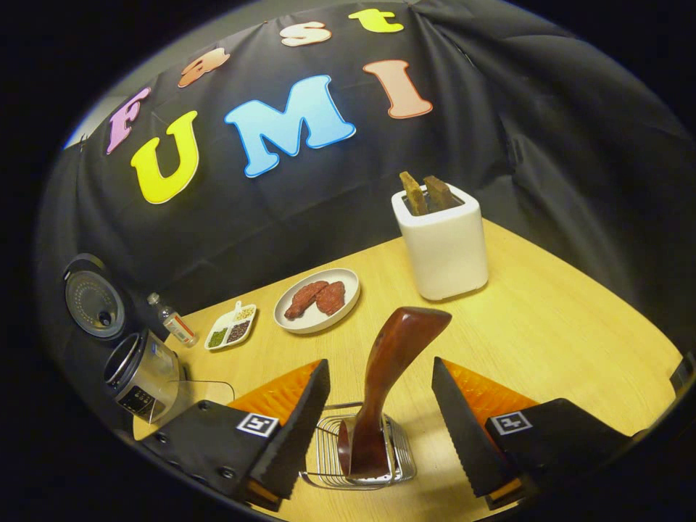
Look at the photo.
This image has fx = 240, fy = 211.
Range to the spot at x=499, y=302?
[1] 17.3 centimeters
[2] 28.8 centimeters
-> 2
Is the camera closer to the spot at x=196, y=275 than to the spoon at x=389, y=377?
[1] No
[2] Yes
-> 1
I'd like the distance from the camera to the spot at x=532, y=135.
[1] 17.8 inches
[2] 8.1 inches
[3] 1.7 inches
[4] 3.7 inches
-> 1
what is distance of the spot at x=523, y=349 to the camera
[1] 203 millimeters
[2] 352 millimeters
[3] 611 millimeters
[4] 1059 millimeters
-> 1
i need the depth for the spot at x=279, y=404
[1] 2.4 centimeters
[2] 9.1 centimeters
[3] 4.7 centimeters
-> 2
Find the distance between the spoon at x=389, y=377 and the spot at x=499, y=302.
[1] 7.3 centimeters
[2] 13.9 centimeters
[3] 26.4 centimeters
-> 3
